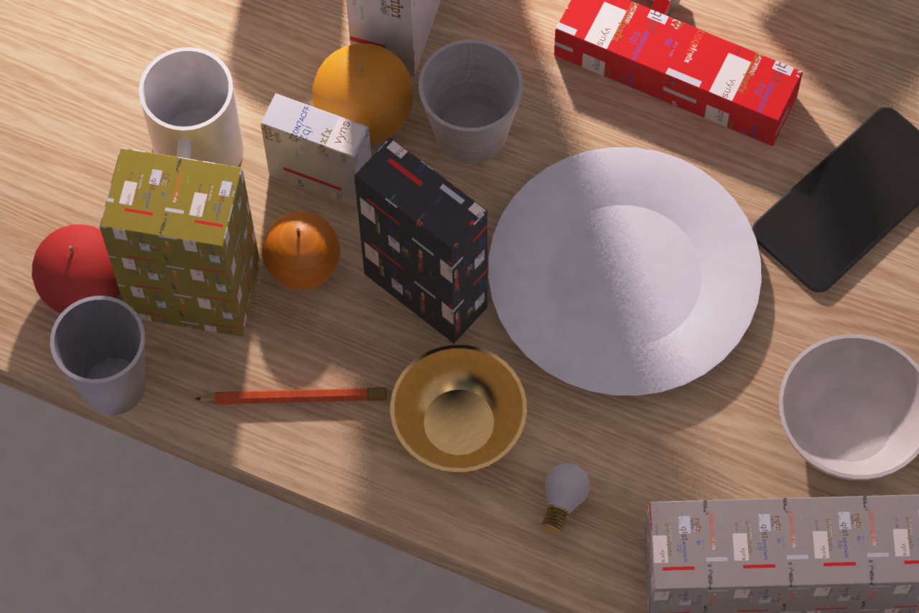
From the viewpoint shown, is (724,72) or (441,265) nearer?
(441,265)

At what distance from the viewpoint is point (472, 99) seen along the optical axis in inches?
80.78

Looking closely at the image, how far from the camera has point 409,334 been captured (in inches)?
77.96

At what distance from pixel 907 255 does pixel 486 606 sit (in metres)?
0.79

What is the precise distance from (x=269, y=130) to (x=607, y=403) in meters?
0.33

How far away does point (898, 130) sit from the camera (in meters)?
2.04

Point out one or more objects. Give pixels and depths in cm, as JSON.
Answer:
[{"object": "phone", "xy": [845, 202], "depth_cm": 201.3}, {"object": "bulb", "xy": [563, 495], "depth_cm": 189.7}]

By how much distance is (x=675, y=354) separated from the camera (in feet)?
6.43

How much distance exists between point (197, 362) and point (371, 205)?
8.15 inches

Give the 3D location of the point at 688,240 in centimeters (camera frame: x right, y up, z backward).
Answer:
(17.7, 5.1, -200.5)

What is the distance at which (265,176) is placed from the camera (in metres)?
2.04

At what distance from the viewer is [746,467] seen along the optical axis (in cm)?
193.5

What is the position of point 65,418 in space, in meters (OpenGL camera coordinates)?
(-0.414, -0.117, -2.728)

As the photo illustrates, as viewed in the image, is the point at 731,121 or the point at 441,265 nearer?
the point at 441,265

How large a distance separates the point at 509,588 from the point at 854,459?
0.28 m

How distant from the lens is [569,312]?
6.503 feet

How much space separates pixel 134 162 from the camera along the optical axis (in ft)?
6.10
